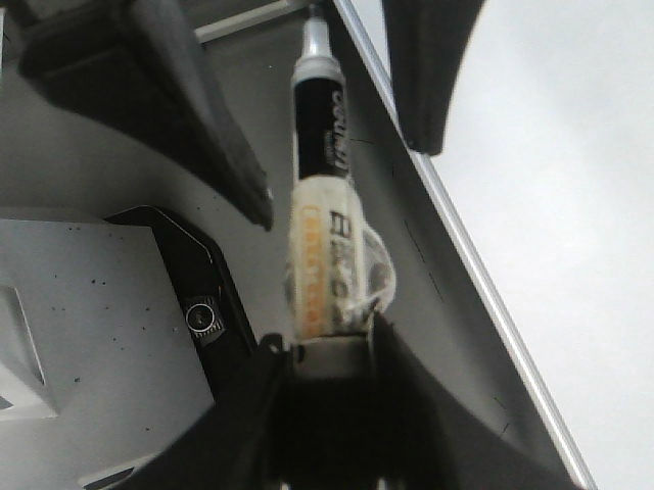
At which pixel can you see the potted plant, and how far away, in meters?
I can't see the potted plant here.
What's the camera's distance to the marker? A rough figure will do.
0.12 m
